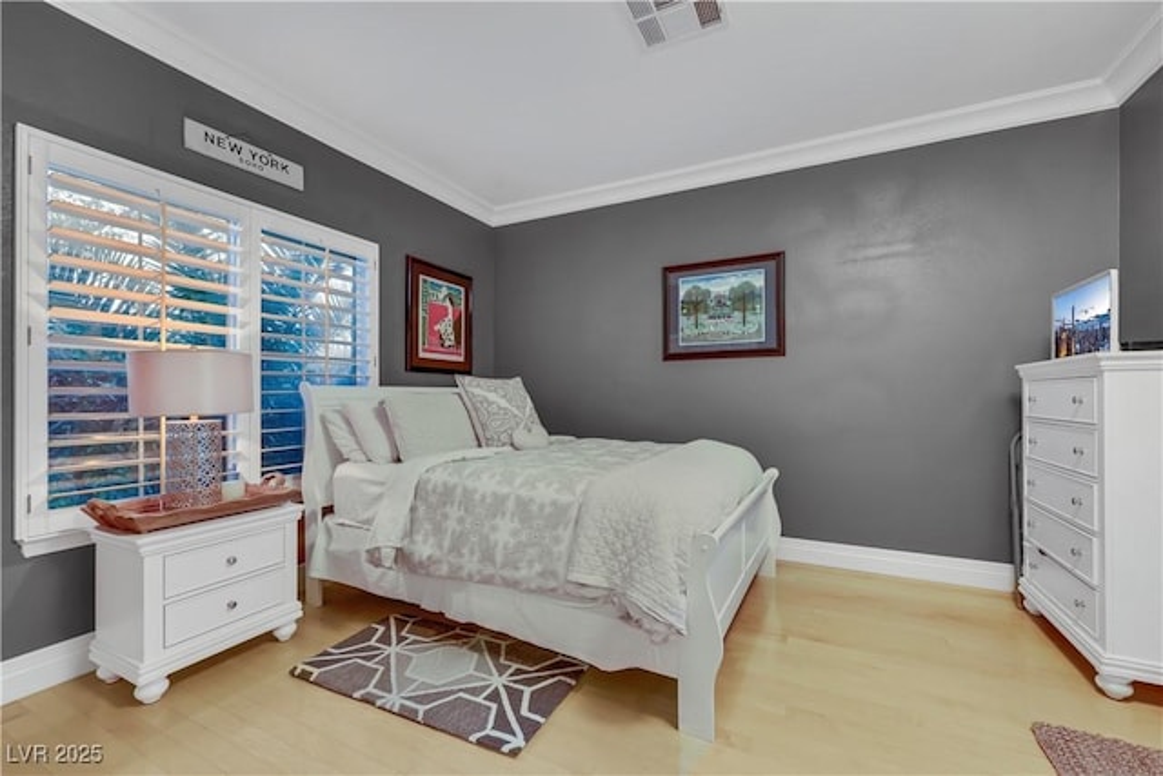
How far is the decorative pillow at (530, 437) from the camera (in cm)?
294.7
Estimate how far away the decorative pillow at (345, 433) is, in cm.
253.7
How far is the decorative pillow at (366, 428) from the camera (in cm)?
253.7
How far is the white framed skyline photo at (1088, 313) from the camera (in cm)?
210.0
